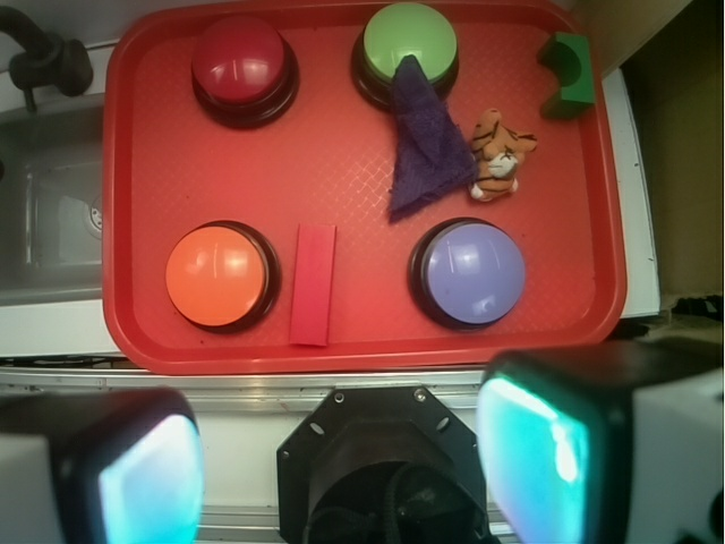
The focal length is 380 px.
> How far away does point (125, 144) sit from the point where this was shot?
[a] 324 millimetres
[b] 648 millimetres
a
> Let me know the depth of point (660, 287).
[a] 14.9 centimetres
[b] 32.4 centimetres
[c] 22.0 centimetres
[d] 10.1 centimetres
b
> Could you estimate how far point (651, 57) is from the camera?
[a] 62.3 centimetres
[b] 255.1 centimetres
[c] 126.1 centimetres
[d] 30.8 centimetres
d
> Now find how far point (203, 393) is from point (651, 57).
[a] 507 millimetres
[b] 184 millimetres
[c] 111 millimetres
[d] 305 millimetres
a
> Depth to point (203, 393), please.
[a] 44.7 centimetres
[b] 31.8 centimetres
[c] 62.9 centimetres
b
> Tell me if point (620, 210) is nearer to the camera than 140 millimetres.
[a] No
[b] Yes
a
